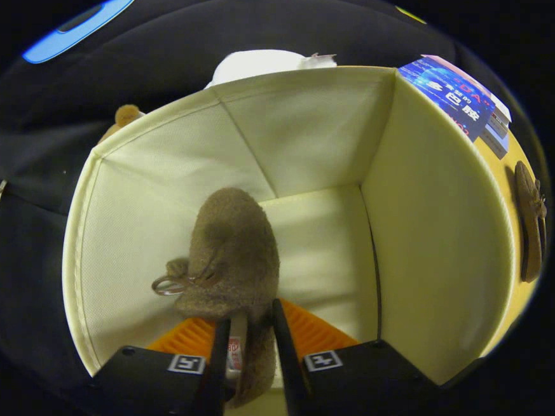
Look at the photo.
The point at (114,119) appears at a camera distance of 0.398 m.
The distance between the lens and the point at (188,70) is 0.341 m.
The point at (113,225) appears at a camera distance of 0.116 m.
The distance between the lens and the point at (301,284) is 0.204 m.
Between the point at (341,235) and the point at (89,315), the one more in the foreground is the point at (89,315).
